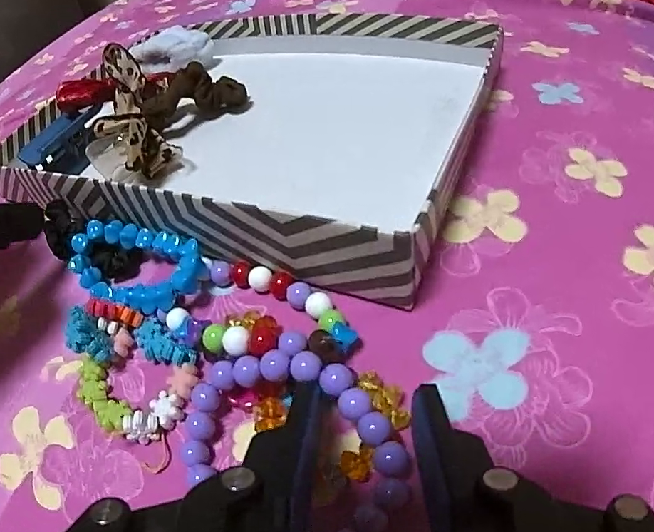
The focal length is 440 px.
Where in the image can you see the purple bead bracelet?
[266,366]

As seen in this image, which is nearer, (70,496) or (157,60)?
(70,496)

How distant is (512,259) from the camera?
16.1 centimetres

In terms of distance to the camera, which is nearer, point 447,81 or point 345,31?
point 447,81

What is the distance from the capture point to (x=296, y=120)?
25.7 cm

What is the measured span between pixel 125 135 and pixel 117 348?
129 millimetres

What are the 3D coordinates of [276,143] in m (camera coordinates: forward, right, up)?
(0.243, -0.029, 0.070)

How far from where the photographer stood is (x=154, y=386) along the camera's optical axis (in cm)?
14.7

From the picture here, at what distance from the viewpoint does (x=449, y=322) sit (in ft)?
0.483

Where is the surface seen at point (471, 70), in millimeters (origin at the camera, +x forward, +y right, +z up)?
(278, 101, 141)

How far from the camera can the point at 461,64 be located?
0.287m

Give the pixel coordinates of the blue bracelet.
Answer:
(132, 252)

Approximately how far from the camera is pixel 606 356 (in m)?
0.126

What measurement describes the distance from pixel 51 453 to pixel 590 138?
0.308 meters

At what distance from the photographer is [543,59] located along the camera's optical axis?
11.60 inches

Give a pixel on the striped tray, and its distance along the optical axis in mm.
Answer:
(252,229), 153 mm

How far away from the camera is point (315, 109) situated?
263 mm

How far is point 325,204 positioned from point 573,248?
111 millimetres

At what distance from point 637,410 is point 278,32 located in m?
0.361

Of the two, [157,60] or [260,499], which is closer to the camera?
[260,499]
